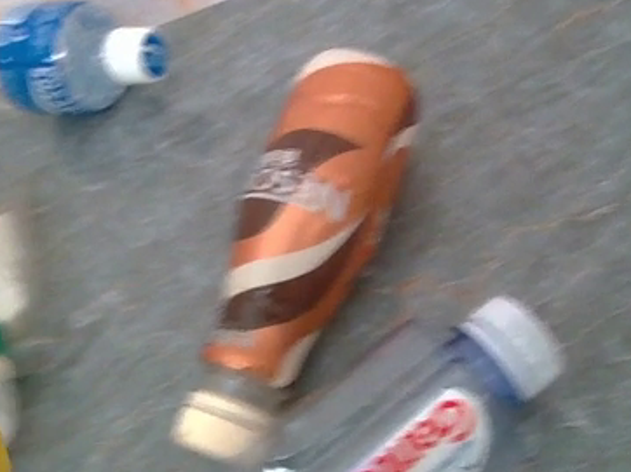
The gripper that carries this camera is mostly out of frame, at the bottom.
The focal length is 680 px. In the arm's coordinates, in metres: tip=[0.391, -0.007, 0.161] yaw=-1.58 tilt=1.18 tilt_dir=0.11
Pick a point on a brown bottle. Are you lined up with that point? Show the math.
Brown bottle: pixel (309, 223)
Where the gripper would land if it went straight down: below the image
Error right in the image ≈ -0.039 m
Error up in the image ≈ 0.119 m
Image right, in the arm's axes = (cos(yaw), sin(yaw)) = (cos(-1.58), sin(-1.58)) = (-0.009, -1.000)
Image up, in the arm's axes = (-sin(yaw), cos(yaw)) = (1.000, -0.009)
Move = error right × image right + error up × image up = -0.039 × (-0.009, -1.000) + 0.119 × (1.000, -0.009) = (0.119, 0.038) m
Target = tip + move = (0.391, -0.007) + (0.119, 0.038) = (0.510, 0.031) m
Distance to move = √(0.119² + 0.038²) = 0.125 m
Lined up (within 0.02 m)? 0.125 ≥ 0.02, so no
